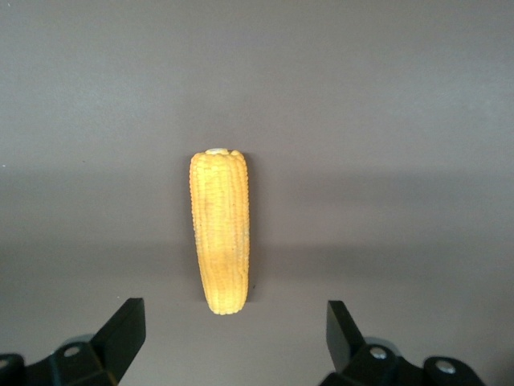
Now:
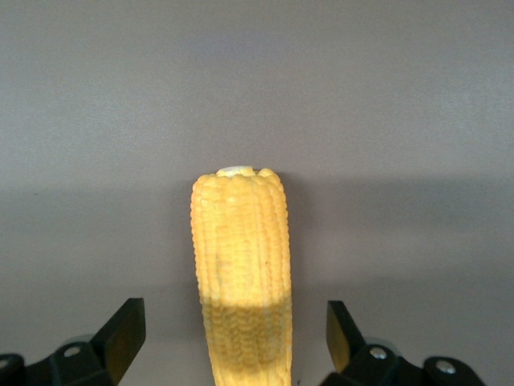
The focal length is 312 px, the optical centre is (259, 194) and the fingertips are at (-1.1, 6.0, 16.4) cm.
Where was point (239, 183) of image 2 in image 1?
[219, 159]
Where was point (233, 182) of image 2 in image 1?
[215, 158]
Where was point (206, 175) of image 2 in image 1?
[199, 153]
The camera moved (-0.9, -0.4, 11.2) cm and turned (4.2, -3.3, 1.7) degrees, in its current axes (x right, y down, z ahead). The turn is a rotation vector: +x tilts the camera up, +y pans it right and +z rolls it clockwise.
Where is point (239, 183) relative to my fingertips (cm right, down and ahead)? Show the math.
Same point in image 1: (219, 159)
Lens distortion: small
Without the rotation = (219, 159) rotated by (-4.2, 3.3, -1.7) degrees = (237, 183)
Disparity in x = 237 - 239 = -2 px, too small to triangulate
Estimated depth ~ 15.2 cm
Right of the camera = (x - centre x) * depth / focal length = (239 - 259) * 15.2 / 312 = -1.0 cm
Down from the camera = (y - centre y) * depth / focal length = (183 - 194) * 15.2 / 312 = -0.5 cm
From the fingertips = (right, down, depth) - fingertips = (-1.0, -0.5, 15.2) - (-1.1, 6.0, 16.4) = (0.1, -6.5, -1.2) cm
If I closed now, would that point be between the fingertips? no
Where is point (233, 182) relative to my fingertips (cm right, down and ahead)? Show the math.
Same point in image 1: (215, 158)
Lens distortion: small
Without the rotation = (215, 158) rotated by (-4.2, 3.3, -1.7) degrees = (233, 182)
Disparity in x = 233 - 233 = 0 px, too small to triangulate
Estimated depth ~ 15.2 cm
Right of the camera = (x - centre x) * depth / focal length = (233 - 259) * 15.2 / 312 = -1.3 cm
Down from the camera = (y - centre y) * depth / focal length = (182 - 194) * 15.2 / 312 = -0.6 cm
From the fingertips = (right, down, depth) - fingertips = (-1.3, -0.6, 15.2) - (-1.1, 6.0, 16.4) = (-0.2, -6.6, -1.2) cm
If I closed now, would that point be between the fingertips? no
